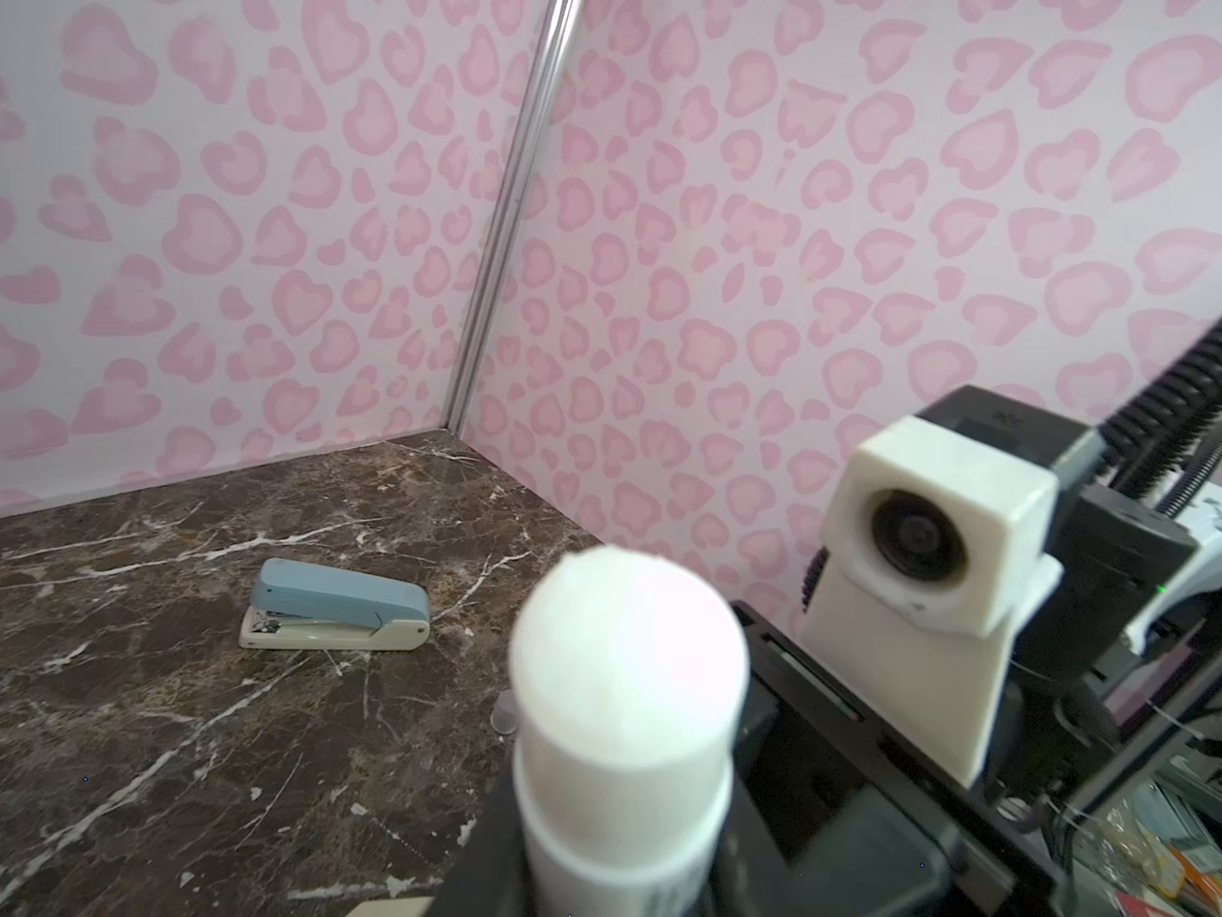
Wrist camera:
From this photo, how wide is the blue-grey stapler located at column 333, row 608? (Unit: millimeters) ~70 millimeters
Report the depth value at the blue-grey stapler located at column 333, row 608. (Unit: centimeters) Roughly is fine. ~45 centimeters
